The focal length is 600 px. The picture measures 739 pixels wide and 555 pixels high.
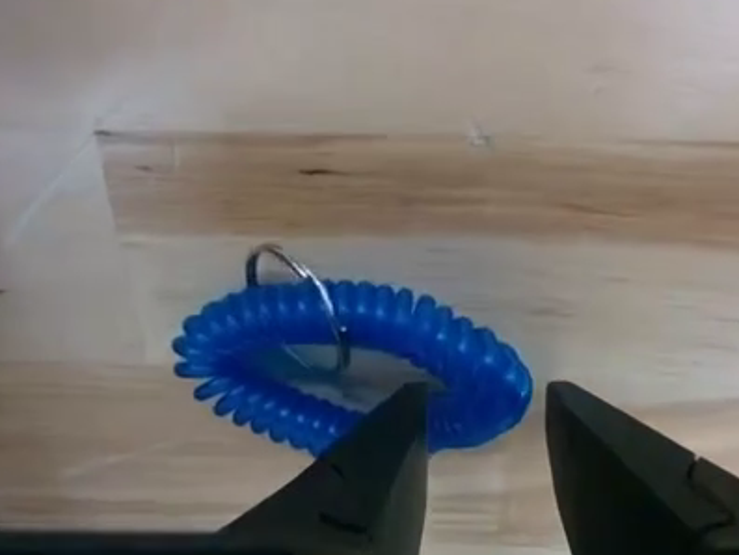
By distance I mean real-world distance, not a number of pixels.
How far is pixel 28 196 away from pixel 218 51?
0.140 ft

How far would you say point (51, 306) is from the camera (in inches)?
4.60

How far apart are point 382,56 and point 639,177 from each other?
0.142 ft

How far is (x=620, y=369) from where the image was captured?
0.10m

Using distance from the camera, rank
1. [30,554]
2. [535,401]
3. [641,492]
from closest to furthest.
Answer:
[30,554], [641,492], [535,401]

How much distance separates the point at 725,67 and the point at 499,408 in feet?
0.21

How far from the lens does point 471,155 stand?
0.307 ft

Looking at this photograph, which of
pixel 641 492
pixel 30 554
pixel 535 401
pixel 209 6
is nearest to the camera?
pixel 30 554

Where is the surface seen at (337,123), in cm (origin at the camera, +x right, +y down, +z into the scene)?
(-0.5, -2.4, 9.5)

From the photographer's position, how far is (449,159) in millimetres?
94

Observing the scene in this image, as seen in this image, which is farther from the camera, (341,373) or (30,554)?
(341,373)

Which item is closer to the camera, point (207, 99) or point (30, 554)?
point (30, 554)

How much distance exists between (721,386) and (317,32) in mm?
92

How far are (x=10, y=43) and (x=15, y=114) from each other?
0.42 inches

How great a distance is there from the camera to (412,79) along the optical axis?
0.295ft

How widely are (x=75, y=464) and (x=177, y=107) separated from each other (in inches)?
3.25

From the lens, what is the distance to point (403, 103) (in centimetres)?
9.2

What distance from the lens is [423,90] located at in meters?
0.09

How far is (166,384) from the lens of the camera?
12.1 centimetres

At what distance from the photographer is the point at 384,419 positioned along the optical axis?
8.6 centimetres

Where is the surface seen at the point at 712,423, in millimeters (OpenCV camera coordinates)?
(65, 28, 108)

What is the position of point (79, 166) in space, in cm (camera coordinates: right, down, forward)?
(-4.7, -1.8, 10.4)

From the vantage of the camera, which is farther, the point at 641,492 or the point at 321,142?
the point at 321,142
